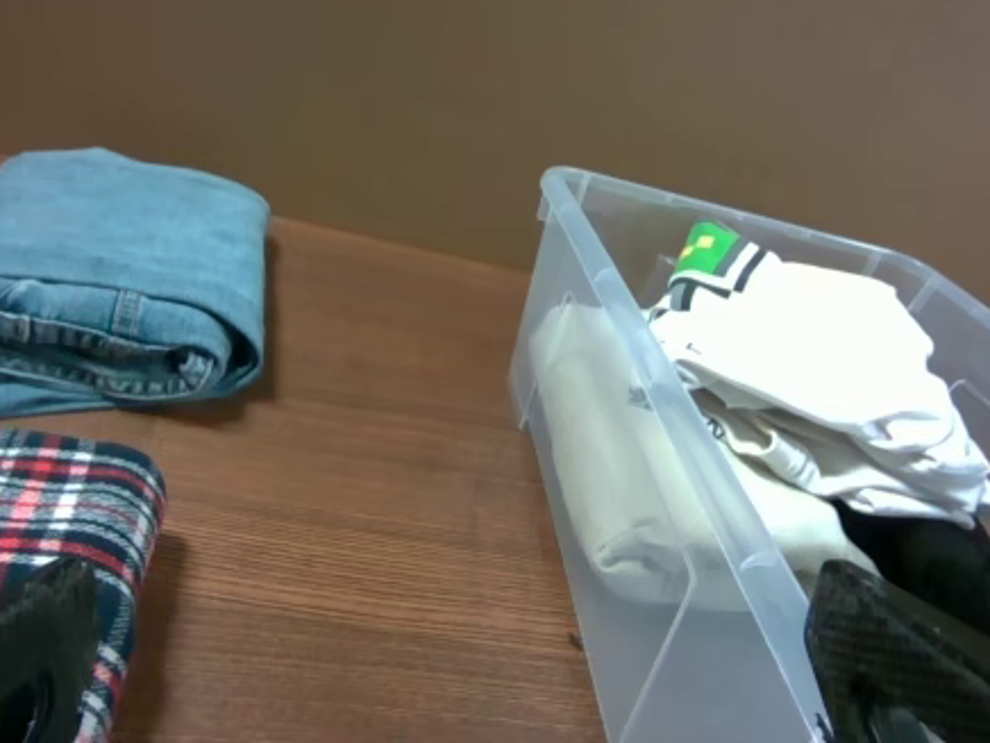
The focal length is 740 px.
Which direction of camera yaw, left or right, would bring the dark garment near column 938, row 560 closer to the middle of the image?
Answer:
right
Scanning sideways across the image, starting from which edge, right or left, would the dark garment near column 938, row 560 turn up later?
Answer:
left
